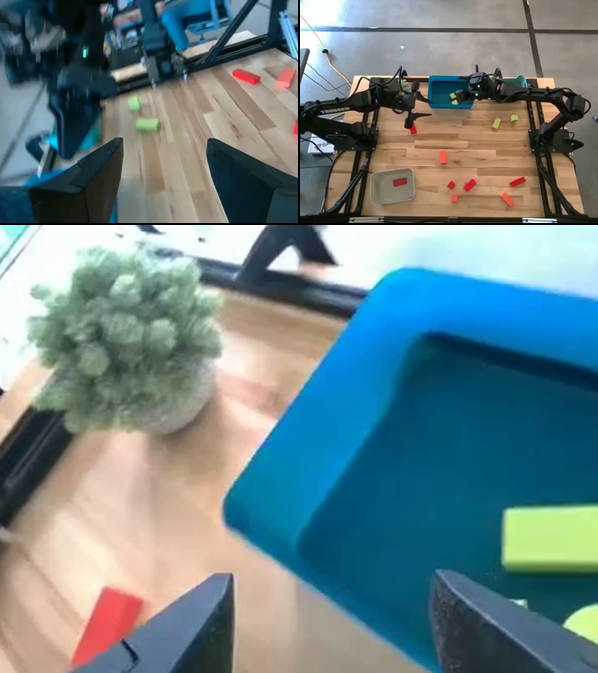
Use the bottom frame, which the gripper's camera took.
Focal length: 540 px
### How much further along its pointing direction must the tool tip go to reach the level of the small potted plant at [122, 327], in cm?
Projected onto the approach axis, the distance from the fingertips to the small potted plant at [122, 327] comes to 25.5 cm.

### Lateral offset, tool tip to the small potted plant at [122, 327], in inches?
Centering the tool tip on the small potted plant at [122, 327] calls for a sideways translation of 4.5 in to the left.

